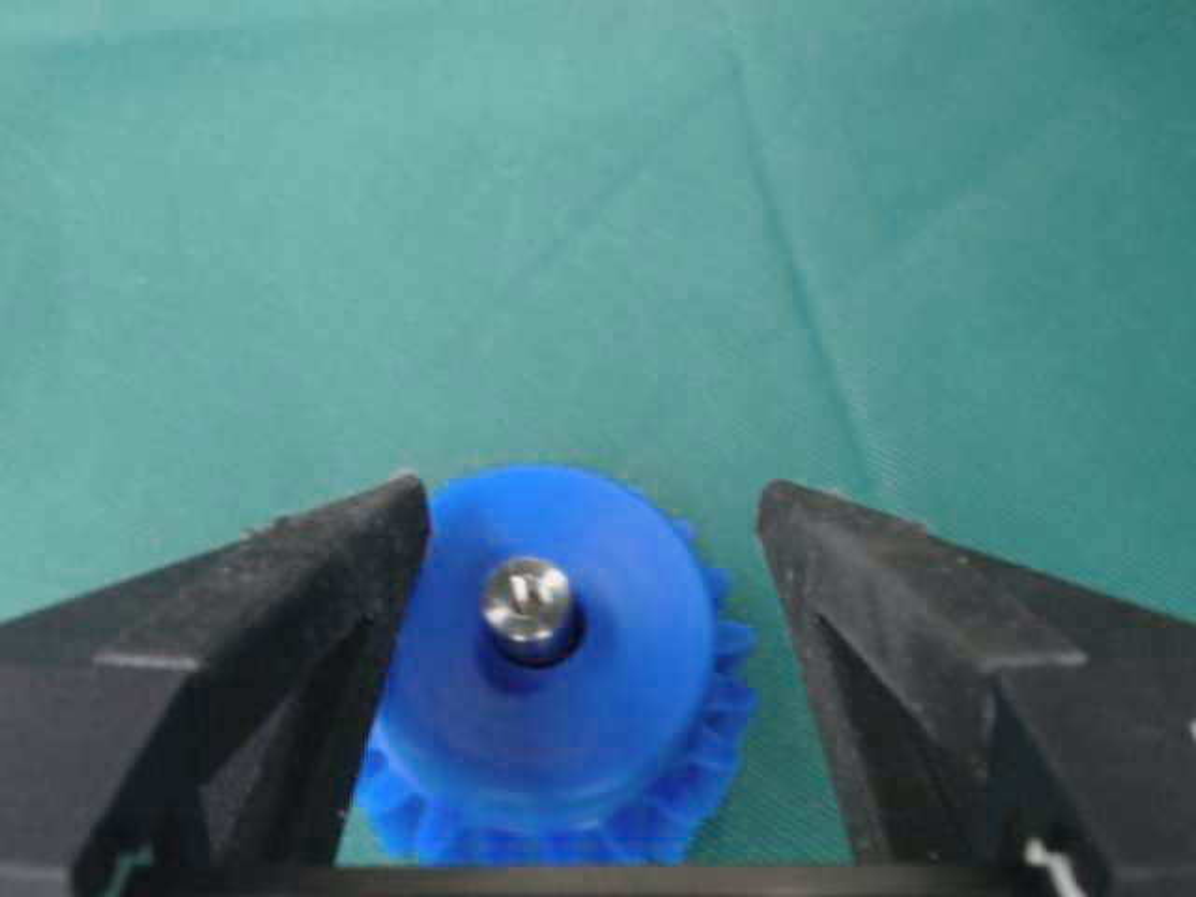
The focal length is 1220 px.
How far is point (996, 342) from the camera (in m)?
0.250
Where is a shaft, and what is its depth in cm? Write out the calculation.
Position in the image: (527, 598)
Endpoints: (530, 557), (530, 666)
Size in the image = 666 − 557 = 109 px
True size ≈ 1.5 cm
Distance from the camera = focal length × true size ÷ size in the image = 1220 × 1.5 ÷ 109 = 16.8 cm
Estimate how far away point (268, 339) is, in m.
0.244
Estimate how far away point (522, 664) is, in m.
0.165
